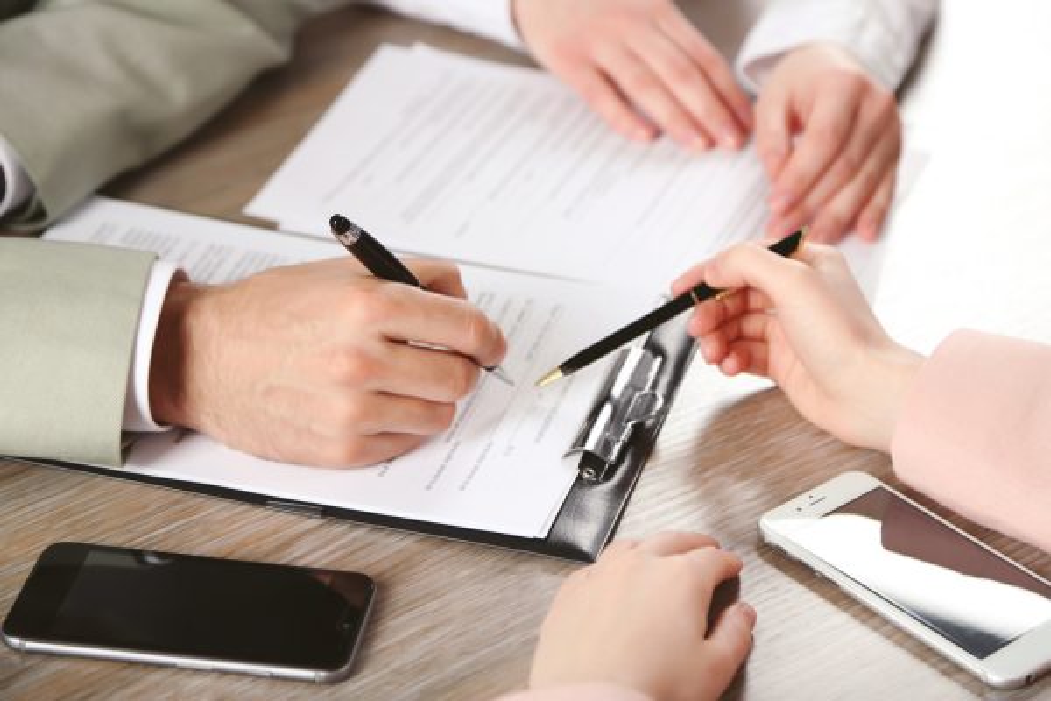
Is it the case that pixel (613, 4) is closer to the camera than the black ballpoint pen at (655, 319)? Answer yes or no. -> no
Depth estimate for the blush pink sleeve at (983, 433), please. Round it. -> roughly 74 centimetres
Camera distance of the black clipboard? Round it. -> roughly 77 centimetres
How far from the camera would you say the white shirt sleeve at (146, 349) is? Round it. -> roughly 79 centimetres
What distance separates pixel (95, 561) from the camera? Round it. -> roughly 73 centimetres
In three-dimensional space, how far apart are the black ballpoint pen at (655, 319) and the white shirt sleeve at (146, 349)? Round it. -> roughly 20 centimetres
